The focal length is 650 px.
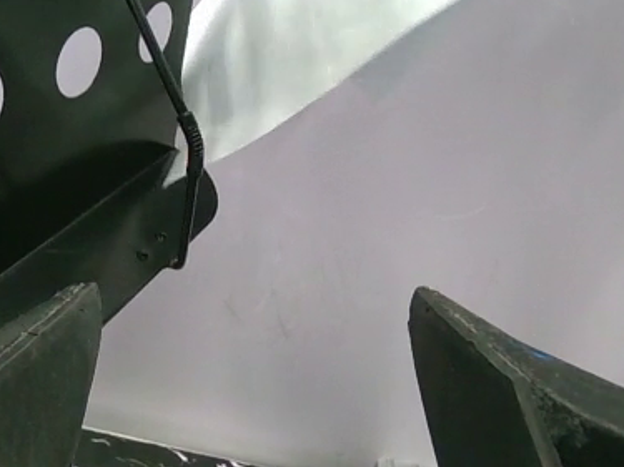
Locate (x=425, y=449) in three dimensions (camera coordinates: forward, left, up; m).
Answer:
(0.726, -0.123, -0.236)

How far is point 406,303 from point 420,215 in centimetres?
9.6

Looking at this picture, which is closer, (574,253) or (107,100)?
(107,100)

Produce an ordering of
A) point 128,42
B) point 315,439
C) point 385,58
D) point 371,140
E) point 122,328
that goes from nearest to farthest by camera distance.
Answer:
1. point 128,42
2. point 385,58
3. point 371,140
4. point 122,328
5. point 315,439

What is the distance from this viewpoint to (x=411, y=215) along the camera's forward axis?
535 millimetres

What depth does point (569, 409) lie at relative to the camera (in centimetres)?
8.2

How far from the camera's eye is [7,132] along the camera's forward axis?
0.174 m

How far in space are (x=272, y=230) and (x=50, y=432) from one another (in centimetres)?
43.1

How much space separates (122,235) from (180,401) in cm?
48.2

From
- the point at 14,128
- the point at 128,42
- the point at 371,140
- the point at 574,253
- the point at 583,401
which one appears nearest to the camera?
the point at 583,401

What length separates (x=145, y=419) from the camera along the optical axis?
0.687m

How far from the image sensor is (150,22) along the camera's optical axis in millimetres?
220

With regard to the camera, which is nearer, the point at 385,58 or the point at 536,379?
the point at 536,379

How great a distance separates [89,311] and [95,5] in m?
0.101

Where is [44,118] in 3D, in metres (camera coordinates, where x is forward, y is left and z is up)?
(0.186, 0.079, 0.034)

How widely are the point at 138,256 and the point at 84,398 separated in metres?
0.099

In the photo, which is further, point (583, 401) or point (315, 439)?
point (315, 439)

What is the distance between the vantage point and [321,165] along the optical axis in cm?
50.6

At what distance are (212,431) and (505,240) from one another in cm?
36.6

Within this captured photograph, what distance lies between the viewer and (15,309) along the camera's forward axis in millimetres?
188

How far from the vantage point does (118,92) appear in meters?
0.220

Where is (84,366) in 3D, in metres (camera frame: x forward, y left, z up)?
(0.134, 0.048, -0.028)

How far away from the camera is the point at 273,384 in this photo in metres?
0.657
